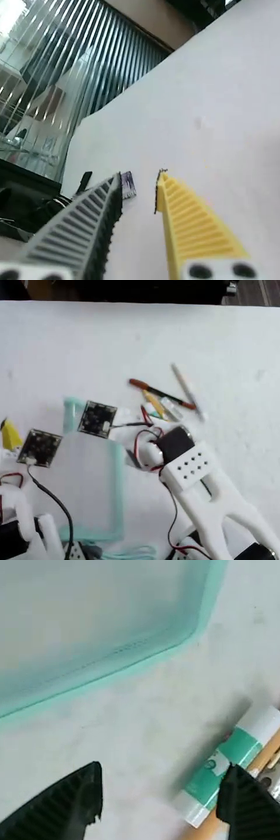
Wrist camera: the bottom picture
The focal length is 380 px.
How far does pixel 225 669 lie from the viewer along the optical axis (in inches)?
9.00

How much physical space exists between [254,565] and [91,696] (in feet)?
0.394

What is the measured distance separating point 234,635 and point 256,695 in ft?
0.127

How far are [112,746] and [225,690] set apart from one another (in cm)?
7.5

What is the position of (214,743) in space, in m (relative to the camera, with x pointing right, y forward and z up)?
(0.045, 0.230, -0.026)

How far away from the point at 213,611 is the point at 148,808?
119 millimetres

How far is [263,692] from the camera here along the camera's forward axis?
0.236 meters

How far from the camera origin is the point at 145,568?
0.212 m

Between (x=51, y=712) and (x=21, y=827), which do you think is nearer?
(x=21, y=827)

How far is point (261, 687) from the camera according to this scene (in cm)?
23.6

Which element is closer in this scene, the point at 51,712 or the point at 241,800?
the point at 241,800

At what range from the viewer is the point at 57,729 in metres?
0.203

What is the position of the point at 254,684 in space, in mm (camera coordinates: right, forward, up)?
(69, 234, 9)

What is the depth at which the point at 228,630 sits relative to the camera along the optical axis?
228 millimetres

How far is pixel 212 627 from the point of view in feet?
0.737

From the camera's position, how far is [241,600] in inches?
9.00

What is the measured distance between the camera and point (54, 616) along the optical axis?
0.200 m

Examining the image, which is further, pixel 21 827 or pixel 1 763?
pixel 1 763

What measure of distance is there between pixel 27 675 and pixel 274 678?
0.477 feet

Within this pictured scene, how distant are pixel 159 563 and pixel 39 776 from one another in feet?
0.437

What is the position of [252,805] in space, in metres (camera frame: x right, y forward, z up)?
(0.031, 0.106, -0.029)
